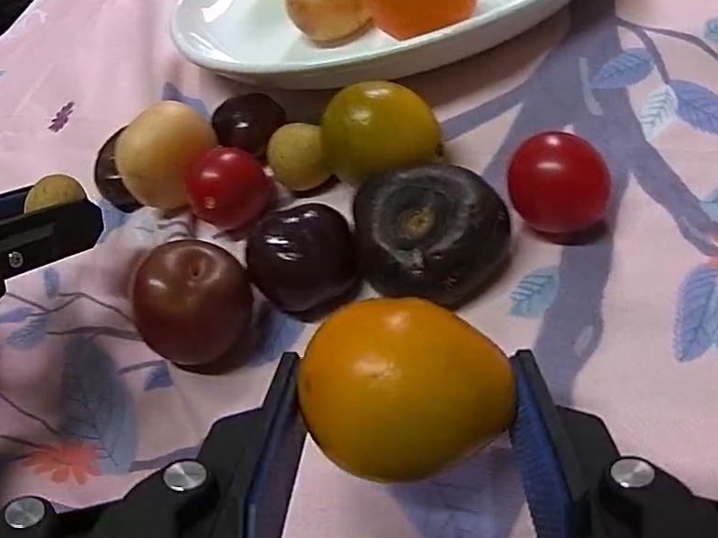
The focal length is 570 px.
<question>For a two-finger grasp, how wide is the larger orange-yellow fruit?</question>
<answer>40 mm</answer>
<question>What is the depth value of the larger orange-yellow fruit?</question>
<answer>93 mm</answer>
